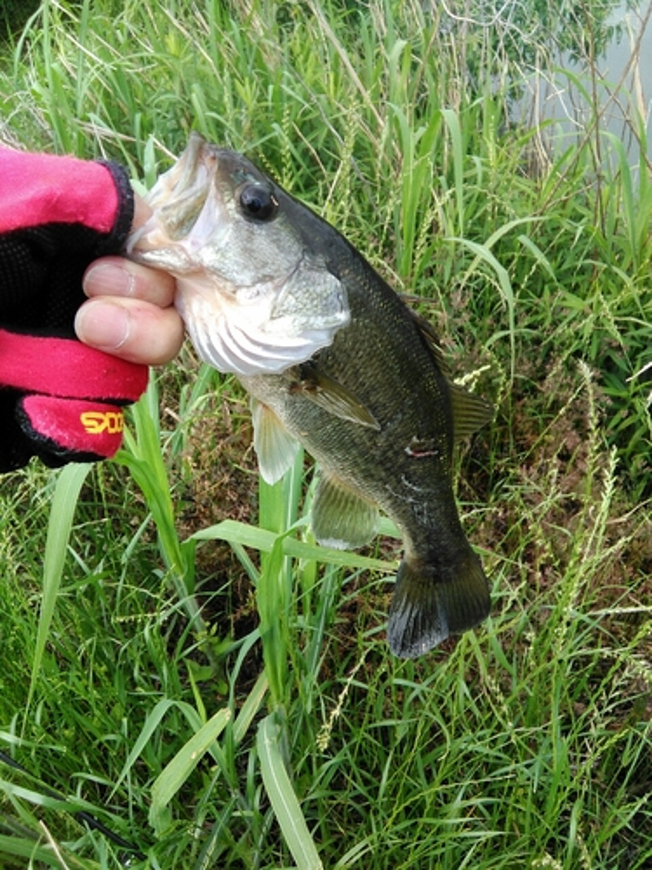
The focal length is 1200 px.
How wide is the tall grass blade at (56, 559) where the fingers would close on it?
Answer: 0.5 in.
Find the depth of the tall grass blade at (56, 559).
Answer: 27.0 in.
